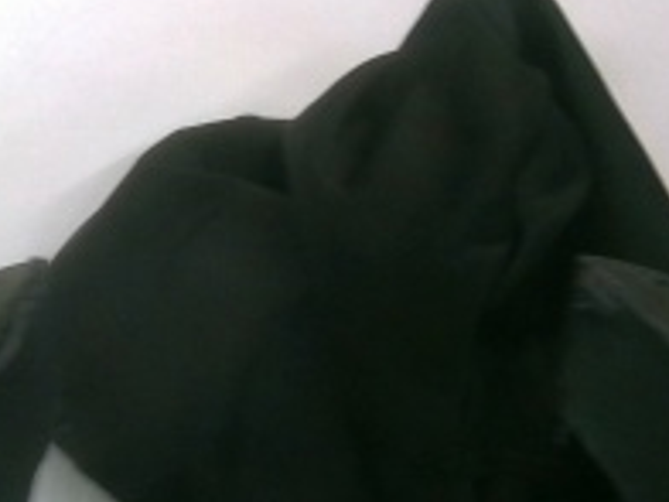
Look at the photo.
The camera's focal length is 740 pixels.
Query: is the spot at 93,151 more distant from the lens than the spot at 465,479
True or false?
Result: true
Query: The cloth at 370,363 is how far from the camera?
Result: approximately 20.3 cm
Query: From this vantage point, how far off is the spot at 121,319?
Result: approximately 19.4 cm
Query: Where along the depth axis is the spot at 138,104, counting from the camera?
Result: approximately 24.7 cm
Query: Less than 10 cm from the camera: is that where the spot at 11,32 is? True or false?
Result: false
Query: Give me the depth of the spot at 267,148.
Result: approximately 23.7 cm
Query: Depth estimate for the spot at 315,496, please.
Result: approximately 17.9 cm
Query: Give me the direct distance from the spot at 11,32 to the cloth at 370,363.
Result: approximately 17.0 cm
